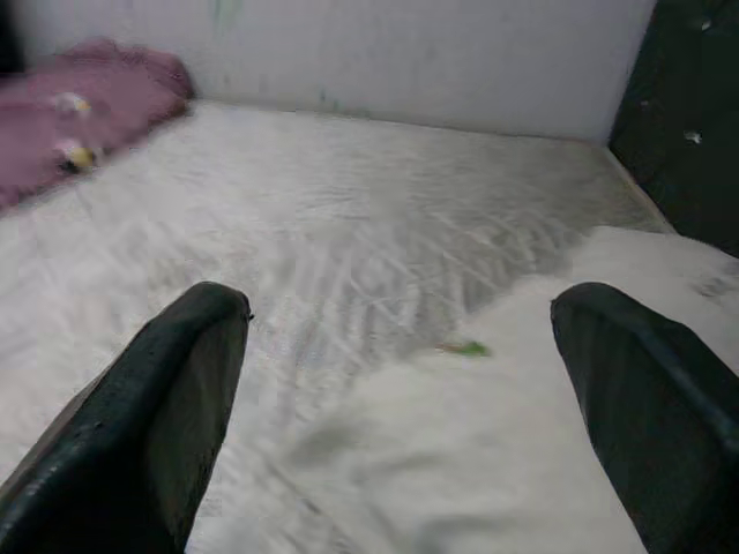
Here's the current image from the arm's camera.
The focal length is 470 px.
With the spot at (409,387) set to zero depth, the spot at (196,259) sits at 34.9 cm.
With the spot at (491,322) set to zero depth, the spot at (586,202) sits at 52.1 cm.
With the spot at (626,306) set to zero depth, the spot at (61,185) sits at 86.1 cm.
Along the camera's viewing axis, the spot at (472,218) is 90.8 cm out.
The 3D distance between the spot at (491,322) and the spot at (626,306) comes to 39.1 cm.
